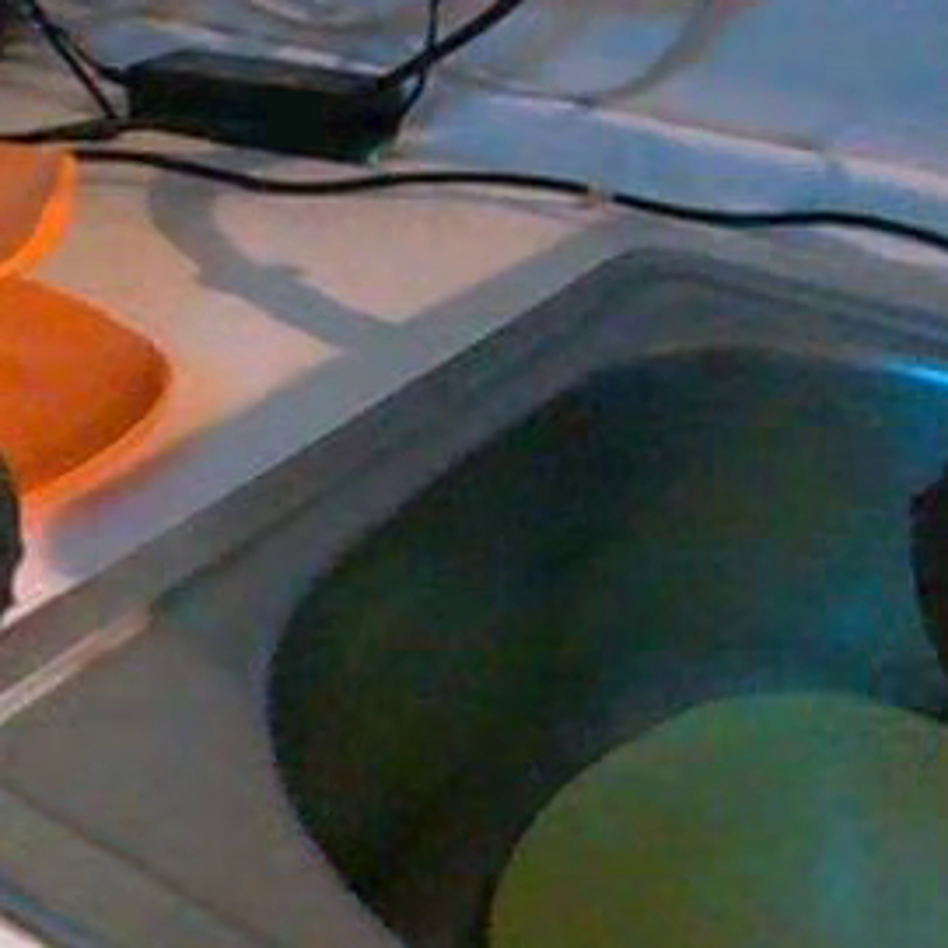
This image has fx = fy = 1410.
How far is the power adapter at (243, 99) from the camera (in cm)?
70.5
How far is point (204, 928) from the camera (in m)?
0.24
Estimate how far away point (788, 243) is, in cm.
57.5
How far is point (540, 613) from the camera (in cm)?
46.6
